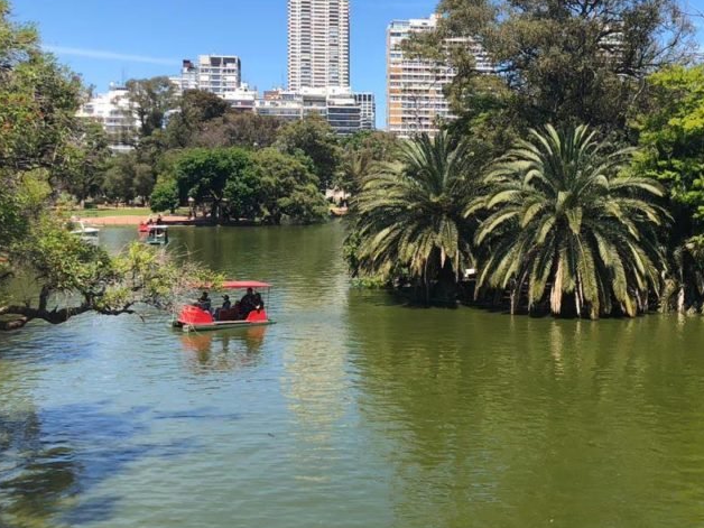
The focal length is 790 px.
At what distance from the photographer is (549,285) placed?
28.5 m

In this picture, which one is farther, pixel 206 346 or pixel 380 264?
pixel 380 264

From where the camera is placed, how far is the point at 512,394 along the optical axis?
18.6 metres

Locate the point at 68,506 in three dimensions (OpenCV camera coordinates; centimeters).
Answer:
(-433, 371, 1310)

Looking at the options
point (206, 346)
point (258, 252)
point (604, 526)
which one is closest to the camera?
point (604, 526)

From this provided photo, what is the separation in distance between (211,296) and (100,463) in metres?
20.7

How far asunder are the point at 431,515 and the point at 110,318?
21.5 meters

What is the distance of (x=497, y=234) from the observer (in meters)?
29.8

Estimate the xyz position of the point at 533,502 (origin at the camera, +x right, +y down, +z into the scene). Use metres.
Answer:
(2.84, 3.72, 12.40)

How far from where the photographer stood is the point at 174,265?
14.6 meters

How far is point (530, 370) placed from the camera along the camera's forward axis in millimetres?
20761

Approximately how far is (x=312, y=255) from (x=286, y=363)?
30.9m

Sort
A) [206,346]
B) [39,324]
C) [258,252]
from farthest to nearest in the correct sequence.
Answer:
[258,252] > [39,324] > [206,346]

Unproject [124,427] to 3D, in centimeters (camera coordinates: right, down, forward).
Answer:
(-462, 334, 1719)

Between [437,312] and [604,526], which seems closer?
[604,526]

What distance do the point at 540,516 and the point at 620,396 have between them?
712cm

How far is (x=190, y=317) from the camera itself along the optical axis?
27346 mm

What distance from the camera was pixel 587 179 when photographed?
26.7m

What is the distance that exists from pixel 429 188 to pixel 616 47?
34.8 ft

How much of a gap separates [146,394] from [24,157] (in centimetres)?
937

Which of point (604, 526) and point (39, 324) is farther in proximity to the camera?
point (39, 324)

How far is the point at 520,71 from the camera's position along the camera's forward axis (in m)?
33.1

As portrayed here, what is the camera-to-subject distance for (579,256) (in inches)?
1054
